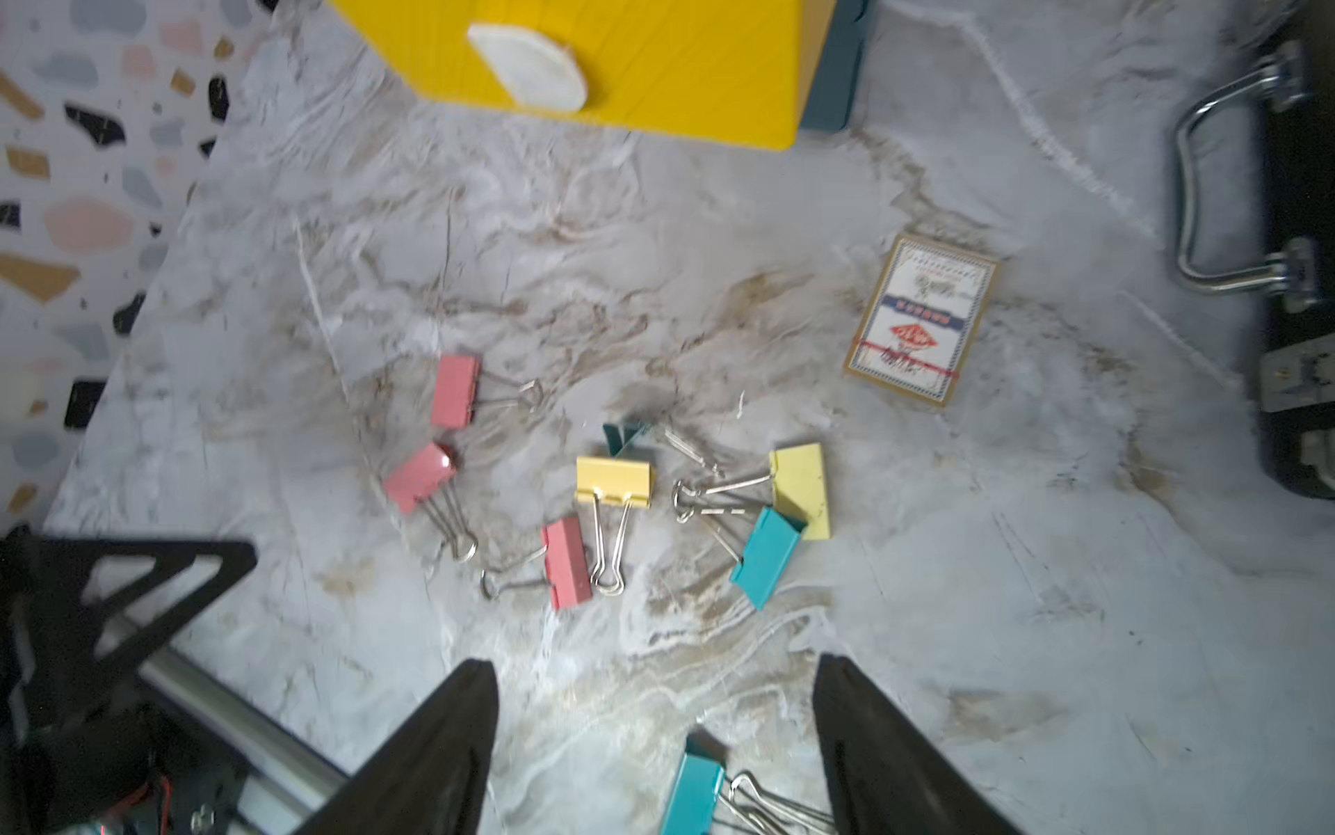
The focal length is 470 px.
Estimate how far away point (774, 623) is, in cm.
27.7
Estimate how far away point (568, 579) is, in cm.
29.8
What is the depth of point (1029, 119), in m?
0.295
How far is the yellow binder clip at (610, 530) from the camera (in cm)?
28.7
